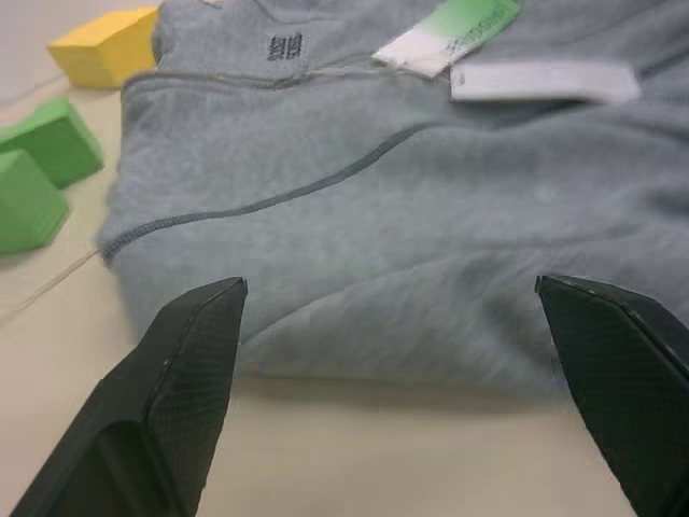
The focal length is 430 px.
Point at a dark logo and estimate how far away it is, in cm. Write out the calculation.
Location: (283, 47)
Edges: (269, 48), (302, 45)
Span in pixels = √((302 − 269)² + (48 − 45)²) = 33 px
True span ≈ 2.1 cm
Distance = focal length × true span ÷ span in pixels = 430 × 2.1 ÷ 33 = 27.4 cm
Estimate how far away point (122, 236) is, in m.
0.179
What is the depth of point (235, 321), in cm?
9.4
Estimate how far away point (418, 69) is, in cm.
22.4
